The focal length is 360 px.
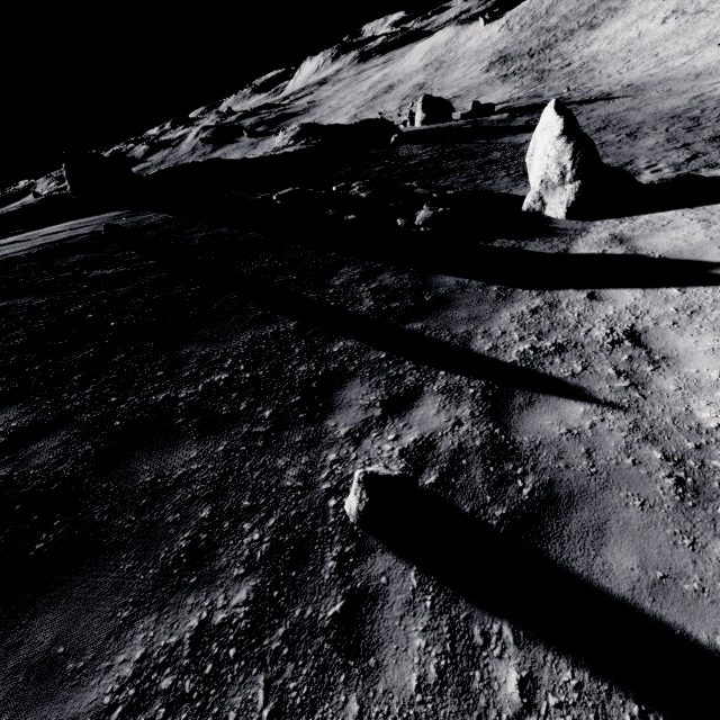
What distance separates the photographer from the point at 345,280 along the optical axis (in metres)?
7.53

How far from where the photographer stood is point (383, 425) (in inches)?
161

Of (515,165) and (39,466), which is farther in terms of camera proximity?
(515,165)

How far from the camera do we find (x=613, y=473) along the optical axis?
10.7ft

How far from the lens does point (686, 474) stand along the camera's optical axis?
10.4ft

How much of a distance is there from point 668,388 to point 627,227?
596cm

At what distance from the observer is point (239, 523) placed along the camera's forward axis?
3.22 meters

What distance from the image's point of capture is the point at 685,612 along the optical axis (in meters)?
2.37

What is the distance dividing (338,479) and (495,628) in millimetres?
1712

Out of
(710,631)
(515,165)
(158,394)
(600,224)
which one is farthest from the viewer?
(515,165)

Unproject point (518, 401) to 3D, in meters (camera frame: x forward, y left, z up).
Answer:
(4.17, -1.83, -0.48)

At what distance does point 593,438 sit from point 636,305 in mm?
3077

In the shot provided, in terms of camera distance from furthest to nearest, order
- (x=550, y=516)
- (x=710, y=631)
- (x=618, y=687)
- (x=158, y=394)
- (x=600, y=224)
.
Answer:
1. (x=600, y=224)
2. (x=158, y=394)
3. (x=550, y=516)
4. (x=710, y=631)
5. (x=618, y=687)

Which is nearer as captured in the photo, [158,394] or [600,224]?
[158,394]

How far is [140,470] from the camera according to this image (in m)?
3.71

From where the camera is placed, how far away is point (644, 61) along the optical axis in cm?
4234

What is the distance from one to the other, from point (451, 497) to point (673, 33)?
73215 mm

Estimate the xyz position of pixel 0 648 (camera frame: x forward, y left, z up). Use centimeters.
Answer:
(251, 251, -201)

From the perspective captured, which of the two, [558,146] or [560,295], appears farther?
[558,146]

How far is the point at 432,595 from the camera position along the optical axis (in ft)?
8.61

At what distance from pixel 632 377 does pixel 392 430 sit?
2948 millimetres

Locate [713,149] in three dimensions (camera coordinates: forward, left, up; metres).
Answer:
(13.55, -13.32, 7.94)

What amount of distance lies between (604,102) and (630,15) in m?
68.0
